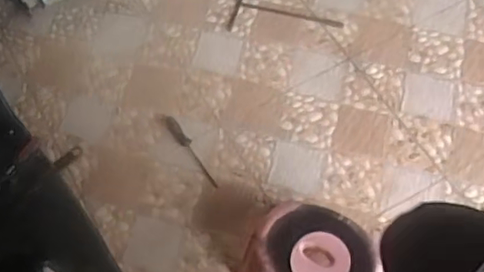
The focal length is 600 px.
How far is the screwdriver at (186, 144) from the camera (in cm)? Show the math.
Edge pixels: (163, 116), (218, 187)
True span across the view ~ 23.3 cm
Apparent span = sqrt((218 - 163)**2 + (187 - 116)**2) = 90 px
Distance = focal length * true span / apparent span = 600 * 23.3 / 90 = 155.3 cm
